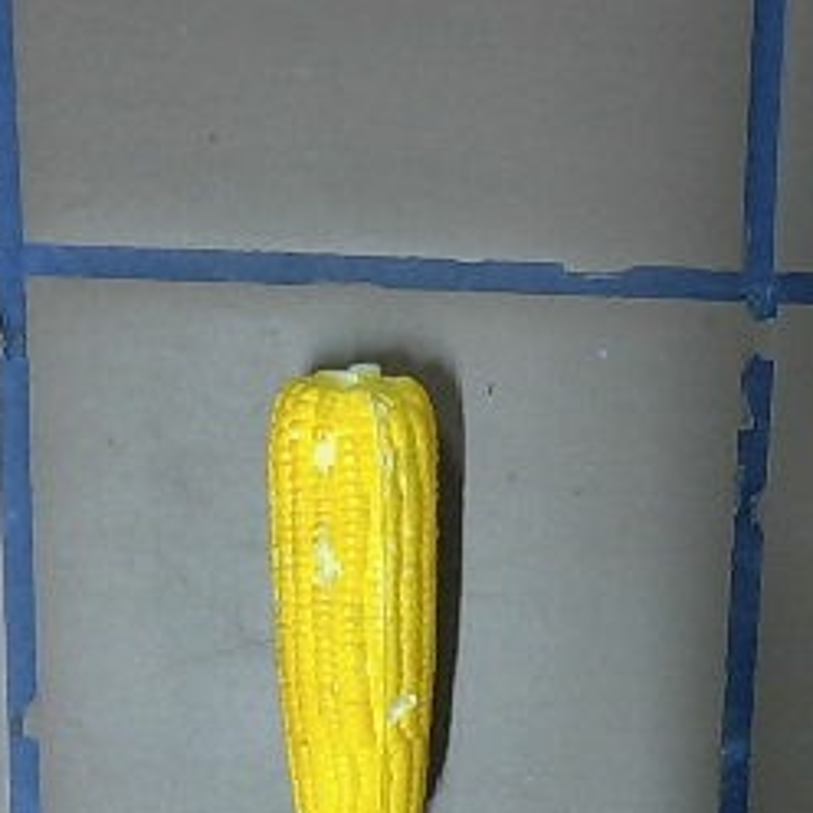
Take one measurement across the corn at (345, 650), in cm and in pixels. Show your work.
Real span ≈ 4.7 cm
Edges: (277, 650), (434, 650)
Apparent span = 434 - 277 = 157 px
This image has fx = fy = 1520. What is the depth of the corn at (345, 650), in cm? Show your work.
Distance = focal length · real span / apparent span = 1520 · 4.7 / 157 = 45.5 cm
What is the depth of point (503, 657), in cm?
50.6
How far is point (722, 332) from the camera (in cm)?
48.4
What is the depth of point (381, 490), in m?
0.447
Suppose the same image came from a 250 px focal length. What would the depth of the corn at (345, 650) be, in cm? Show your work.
Distance = focal length · real span / apparent span = 250 · 4.7 / 157 = 7.5 cm
